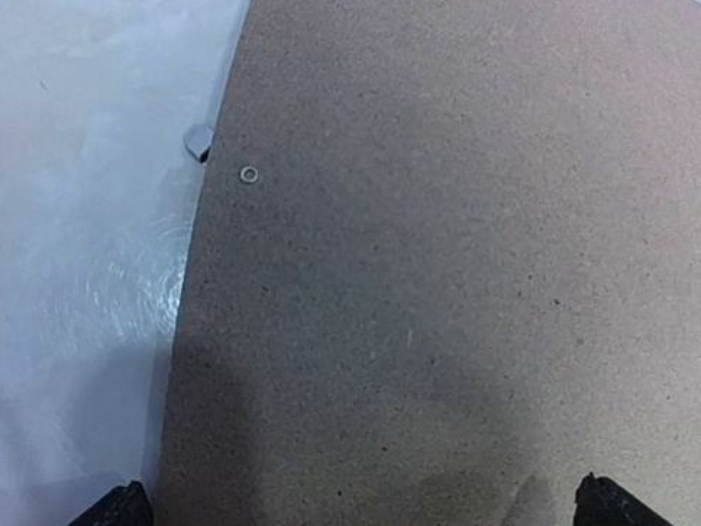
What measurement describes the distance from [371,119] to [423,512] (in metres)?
0.095

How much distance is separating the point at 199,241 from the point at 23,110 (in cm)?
5.7

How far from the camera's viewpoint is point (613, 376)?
118 mm

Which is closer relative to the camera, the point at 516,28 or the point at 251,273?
the point at 251,273

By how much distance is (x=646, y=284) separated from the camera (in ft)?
0.417

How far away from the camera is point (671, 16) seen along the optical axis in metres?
0.166

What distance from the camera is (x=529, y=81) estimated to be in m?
0.140

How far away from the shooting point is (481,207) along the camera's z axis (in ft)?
0.408

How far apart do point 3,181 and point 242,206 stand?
5.9cm

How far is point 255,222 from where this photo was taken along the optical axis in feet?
0.376

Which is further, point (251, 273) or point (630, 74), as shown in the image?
point (630, 74)

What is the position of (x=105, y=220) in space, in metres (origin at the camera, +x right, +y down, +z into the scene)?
(-0.055, -0.010, 0.107)

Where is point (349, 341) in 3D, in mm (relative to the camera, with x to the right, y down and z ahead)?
(0, 17, 111)

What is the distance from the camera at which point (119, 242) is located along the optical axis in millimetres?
107

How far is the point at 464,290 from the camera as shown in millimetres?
118

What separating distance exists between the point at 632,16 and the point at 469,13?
73 mm

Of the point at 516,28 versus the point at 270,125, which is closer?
the point at 270,125

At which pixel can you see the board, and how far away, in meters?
[469, 206], 0.124 meters
